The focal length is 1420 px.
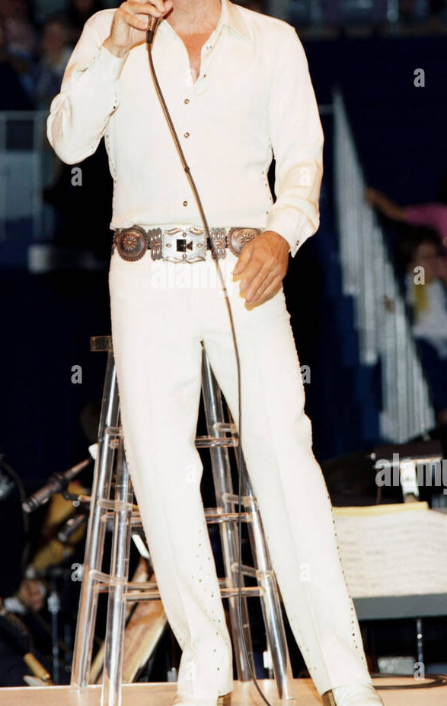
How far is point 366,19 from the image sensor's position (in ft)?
36.5

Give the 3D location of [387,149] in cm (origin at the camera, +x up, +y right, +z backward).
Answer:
(143, 115, -994)

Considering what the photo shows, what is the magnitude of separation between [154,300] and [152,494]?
437 mm

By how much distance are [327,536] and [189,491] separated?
32 centimetres

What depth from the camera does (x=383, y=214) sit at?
8.92 meters

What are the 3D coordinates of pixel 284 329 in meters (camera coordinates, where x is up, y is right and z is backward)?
(0.05, 0.14, -3.25)

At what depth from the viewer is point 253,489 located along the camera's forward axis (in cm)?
337

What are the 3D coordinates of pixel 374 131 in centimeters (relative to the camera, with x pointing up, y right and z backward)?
(157, 107, -1009)

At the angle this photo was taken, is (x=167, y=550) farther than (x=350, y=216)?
No

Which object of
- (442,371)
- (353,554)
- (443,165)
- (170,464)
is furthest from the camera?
(443,165)

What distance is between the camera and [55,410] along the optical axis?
8.89 meters

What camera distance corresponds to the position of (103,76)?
307cm

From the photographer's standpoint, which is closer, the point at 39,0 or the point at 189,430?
the point at 189,430

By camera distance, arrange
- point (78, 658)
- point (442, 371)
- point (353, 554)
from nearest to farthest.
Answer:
point (78, 658), point (353, 554), point (442, 371)

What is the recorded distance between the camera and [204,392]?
3766 millimetres

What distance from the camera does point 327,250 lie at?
906 centimetres

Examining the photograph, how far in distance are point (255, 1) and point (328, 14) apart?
101 cm

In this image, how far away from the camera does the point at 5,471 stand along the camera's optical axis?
314 inches

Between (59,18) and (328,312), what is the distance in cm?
319

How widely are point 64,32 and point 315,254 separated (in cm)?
252

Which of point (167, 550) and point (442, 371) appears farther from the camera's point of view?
point (442, 371)

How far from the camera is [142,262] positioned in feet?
10.6

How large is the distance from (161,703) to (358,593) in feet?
4.44
